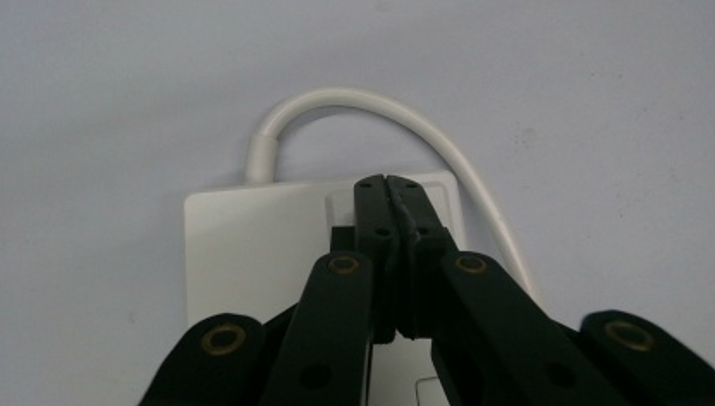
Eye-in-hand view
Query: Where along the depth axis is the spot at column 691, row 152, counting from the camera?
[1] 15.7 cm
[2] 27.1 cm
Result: [1]
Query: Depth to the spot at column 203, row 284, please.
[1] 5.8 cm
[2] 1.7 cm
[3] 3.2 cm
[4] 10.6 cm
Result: [4]
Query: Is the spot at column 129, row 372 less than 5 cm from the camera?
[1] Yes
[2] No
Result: [2]
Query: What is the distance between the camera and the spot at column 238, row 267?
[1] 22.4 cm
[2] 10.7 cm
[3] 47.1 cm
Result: [2]
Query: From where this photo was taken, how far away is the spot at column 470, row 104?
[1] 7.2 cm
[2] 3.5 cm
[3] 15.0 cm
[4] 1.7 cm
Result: [3]
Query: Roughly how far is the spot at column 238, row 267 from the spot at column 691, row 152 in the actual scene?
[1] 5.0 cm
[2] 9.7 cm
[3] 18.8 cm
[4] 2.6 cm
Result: [3]
